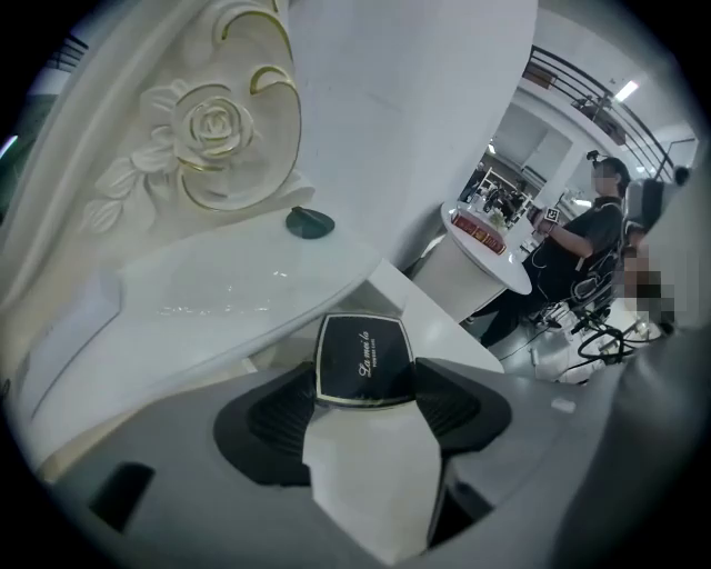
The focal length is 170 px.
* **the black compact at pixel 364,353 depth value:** 9 centimetres.
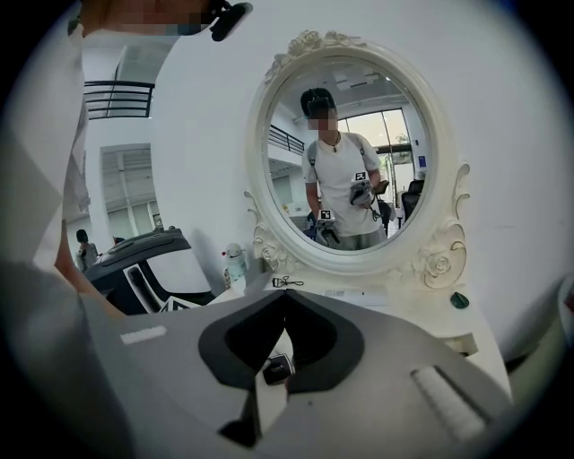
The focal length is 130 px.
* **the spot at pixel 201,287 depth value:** 65 centimetres.
